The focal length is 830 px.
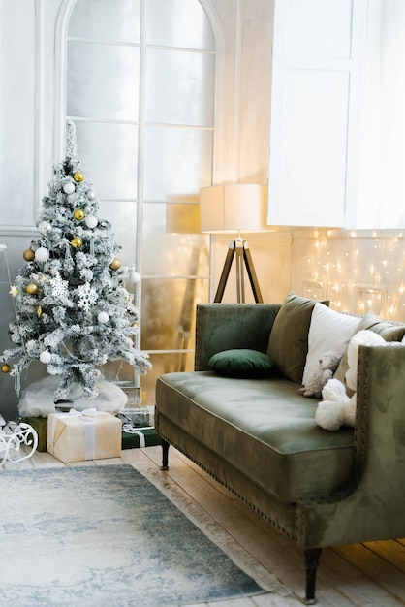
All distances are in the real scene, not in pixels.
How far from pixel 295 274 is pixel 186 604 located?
10.3ft

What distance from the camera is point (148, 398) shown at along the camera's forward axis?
214 inches

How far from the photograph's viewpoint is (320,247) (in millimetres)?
5074

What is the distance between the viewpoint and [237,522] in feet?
11.0

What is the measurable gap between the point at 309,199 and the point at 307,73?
707mm

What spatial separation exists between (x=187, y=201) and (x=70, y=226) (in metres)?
1.15

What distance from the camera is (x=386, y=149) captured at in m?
4.75

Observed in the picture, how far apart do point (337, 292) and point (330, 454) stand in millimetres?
2258

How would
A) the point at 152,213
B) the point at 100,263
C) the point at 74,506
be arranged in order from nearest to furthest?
1. the point at 74,506
2. the point at 100,263
3. the point at 152,213

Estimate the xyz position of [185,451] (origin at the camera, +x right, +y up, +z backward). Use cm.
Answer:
(-8, -66, -371)

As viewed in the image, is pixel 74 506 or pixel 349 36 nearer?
pixel 74 506

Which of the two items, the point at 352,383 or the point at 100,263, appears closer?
the point at 352,383

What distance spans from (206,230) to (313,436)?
246cm

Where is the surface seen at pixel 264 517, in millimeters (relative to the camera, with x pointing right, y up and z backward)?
(213, -739, -2881)

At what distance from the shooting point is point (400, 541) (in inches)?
125

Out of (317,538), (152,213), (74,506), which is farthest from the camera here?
(152,213)

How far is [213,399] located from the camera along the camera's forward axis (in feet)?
11.2

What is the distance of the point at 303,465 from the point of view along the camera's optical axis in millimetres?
2629

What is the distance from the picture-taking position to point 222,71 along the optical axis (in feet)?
17.9

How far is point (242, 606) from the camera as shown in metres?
2.54

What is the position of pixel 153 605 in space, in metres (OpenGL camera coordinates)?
(-0.15, -0.92, -2.53)

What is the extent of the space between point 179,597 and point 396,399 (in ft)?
3.02
